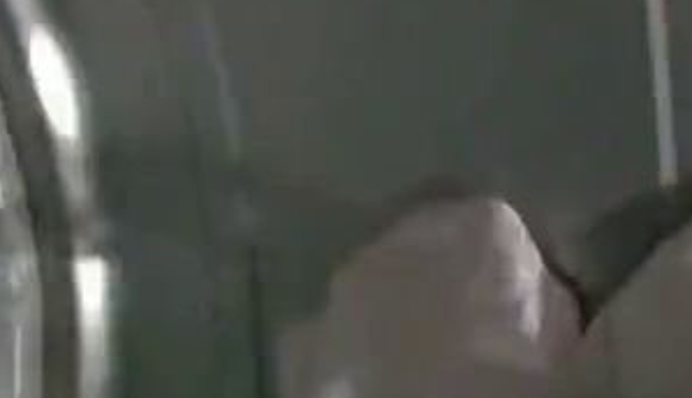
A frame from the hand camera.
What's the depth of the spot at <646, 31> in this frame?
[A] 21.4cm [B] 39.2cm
[A]
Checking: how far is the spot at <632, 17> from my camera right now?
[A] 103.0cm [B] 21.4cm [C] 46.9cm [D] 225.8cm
[B]
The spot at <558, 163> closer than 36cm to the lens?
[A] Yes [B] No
[A]
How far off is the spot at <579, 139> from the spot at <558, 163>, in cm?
0.9cm.
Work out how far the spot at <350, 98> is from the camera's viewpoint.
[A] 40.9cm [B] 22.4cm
[B]
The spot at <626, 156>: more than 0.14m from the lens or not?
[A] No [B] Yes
[B]
